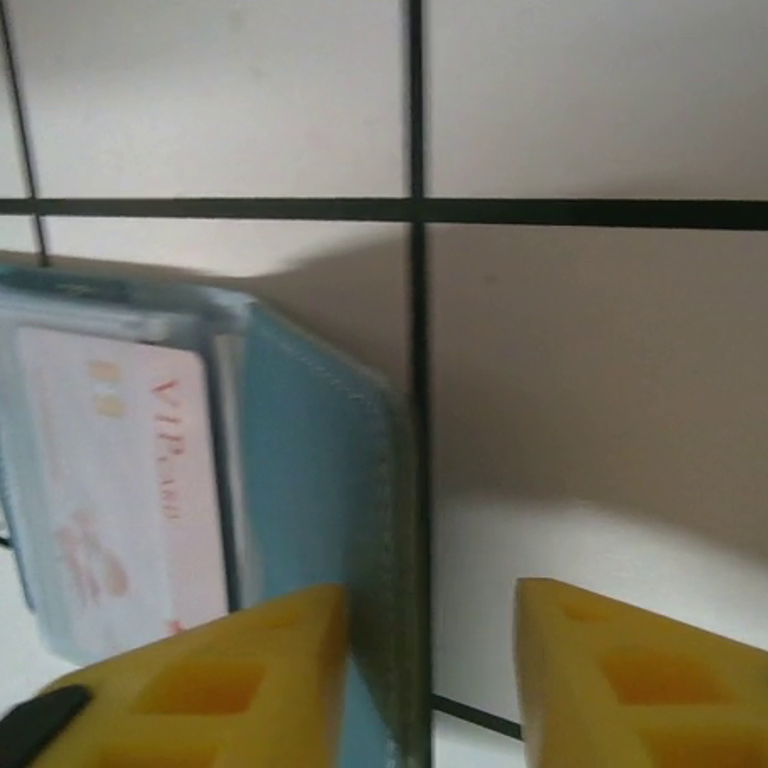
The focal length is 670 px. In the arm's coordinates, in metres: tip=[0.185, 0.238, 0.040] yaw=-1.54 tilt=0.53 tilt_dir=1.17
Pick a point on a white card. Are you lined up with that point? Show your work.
White card: pixel (113, 467)
Going straight down, the gripper lands at: (430, 618)
Gap right in the image ~ -0.087 m
Gap up in the image ~ 0.001 m
Image right, in the arm's axes = (cos(yaw), sin(yaw)) = (cos(-1.54), sin(-1.54)) = (0.031, -1.000)
Image up, in the arm's axes = (-sin(yaw), cos(yaw)) = (1.000, 0.031)
Move = gap right * image right + gap up * image up = -0.087 * (0.031, -1.000) + 0.001 * (1.000, 0.031) = (-0.002, 0.087) m
Target = tip + move = (0.185, 0.238) + (-0.002, 0.087) = (0.183, 0.325) m
Distance to move = sqrt((-0.002)**2 + 0.087**2) = 0.087 m
Lined up (within 0.02 m)? 0.087 >= 0.02, so no
